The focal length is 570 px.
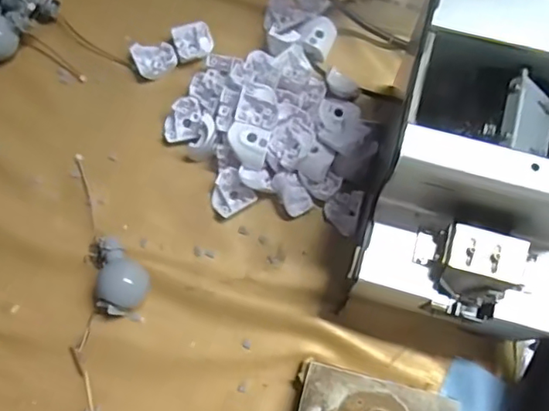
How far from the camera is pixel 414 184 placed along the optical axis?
0.320 metres

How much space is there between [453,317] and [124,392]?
233 mm

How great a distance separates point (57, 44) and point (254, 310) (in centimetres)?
28.8

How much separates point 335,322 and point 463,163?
165 millimetres

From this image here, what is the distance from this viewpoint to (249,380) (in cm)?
40.4

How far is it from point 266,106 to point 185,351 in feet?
0.628

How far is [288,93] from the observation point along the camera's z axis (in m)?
0.453

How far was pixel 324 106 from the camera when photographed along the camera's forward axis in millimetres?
453

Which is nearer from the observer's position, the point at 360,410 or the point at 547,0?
the point at 547,0

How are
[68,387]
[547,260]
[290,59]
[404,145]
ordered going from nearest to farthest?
[404,145], [547,260], [68,387], [290,59]

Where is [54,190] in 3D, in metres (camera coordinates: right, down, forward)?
(-0.173, -0.012, 0.444)

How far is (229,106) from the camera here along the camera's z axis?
44.2cm

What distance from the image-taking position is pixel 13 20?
46.9 centimetres

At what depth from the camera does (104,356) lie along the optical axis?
0.407m

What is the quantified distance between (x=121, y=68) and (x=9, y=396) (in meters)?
0.272

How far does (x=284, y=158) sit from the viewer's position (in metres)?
0.427

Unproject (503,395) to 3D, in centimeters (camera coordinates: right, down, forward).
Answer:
(15.9, 13.2, 39.3)

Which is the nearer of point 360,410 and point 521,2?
point 521,2

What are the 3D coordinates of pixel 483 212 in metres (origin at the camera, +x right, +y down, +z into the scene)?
(0.129, 0.005, 0.350)

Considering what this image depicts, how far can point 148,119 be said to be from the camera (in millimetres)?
466

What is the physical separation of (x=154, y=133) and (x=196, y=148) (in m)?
0.042

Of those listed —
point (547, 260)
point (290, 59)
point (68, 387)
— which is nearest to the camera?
point (547, 260)

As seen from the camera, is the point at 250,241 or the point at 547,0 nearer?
the point at 547,0
